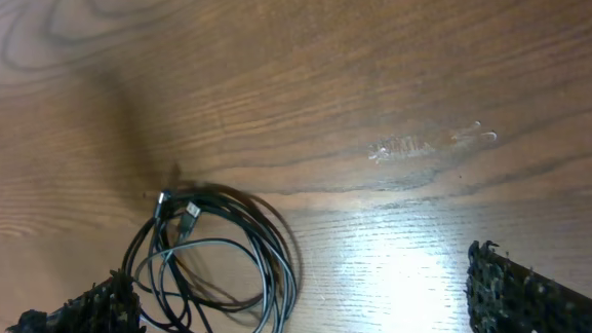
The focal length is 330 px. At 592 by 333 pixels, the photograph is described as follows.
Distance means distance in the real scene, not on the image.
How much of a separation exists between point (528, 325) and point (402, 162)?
17.4 centimetres

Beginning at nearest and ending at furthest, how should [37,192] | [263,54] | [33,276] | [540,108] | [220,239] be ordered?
[540,108]
[263,54]
[220,239]
[37,192]
[33,276]

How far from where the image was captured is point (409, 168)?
0.240 meters

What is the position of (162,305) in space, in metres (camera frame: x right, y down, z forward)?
(-0.157, 0.164, 0.385)

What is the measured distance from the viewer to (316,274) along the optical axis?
0.299 metres

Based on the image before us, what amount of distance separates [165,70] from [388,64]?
0.209 metres

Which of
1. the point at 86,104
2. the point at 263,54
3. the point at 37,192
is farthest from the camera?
the point at 37,192

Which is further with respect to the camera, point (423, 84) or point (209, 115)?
point (209, 115)

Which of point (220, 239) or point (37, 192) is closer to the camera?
point (220, 239)

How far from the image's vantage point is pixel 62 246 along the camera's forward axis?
1.630 feet

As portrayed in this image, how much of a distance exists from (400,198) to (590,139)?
11.4cm

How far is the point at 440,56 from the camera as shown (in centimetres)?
21.3

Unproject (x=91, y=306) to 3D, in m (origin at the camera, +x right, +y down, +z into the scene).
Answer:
(-0.047, 0.032, 0.074)

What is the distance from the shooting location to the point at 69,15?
1.171 ft

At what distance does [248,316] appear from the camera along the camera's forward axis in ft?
1.157

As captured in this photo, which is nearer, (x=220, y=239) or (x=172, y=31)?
(x=172, y=31)

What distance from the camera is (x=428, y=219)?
243 millimetres

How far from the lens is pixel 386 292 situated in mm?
273

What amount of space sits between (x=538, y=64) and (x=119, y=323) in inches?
9.30

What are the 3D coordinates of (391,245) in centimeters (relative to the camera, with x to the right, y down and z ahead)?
(7.4, 6.1, 26.1)

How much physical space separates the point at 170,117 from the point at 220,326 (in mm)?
240

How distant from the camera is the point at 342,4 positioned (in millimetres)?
232

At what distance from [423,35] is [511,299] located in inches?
7.19
